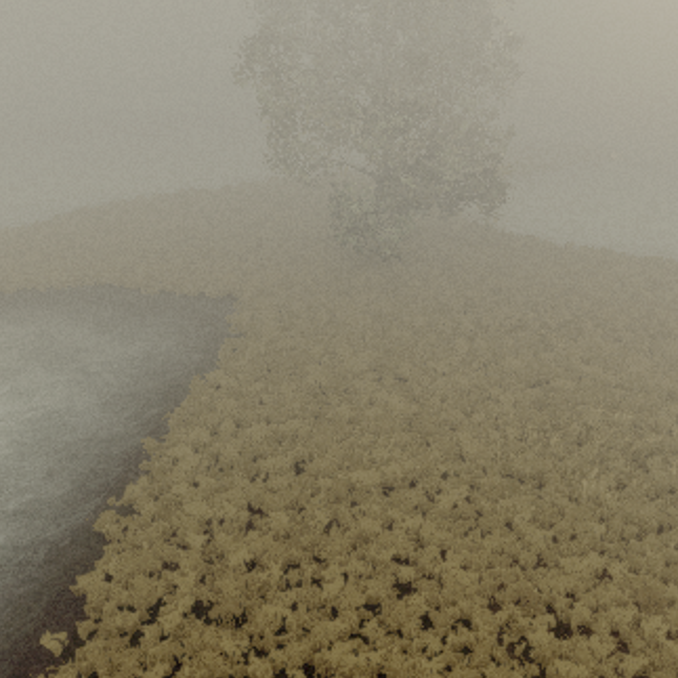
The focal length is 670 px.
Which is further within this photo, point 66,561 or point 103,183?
point 103,183

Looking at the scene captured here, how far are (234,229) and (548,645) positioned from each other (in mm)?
34241

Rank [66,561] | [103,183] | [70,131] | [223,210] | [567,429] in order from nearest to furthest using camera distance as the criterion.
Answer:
[66,561] → [567,429] → [223,210] → [103,183] → [70,131]

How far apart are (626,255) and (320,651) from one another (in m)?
32.8

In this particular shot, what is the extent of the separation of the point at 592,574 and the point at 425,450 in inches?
238

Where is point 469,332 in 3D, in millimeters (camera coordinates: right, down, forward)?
(5238, -141, 26636)

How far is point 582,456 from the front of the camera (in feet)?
59.1

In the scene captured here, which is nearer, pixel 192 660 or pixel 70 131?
pixel 192 660

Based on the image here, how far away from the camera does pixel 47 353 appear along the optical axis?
2603cm

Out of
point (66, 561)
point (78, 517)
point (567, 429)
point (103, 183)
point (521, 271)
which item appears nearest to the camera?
point (66, 561)

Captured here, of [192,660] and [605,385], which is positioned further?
[605,385]

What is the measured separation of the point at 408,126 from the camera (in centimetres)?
3164

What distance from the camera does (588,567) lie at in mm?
13867

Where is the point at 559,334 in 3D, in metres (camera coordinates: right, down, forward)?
(8.60, -0.07, 25.74)

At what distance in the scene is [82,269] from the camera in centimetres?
3397

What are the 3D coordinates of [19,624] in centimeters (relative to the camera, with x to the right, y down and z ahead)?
(-638, 578, 1329)

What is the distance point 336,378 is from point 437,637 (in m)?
11.5

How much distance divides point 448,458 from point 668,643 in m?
7.77
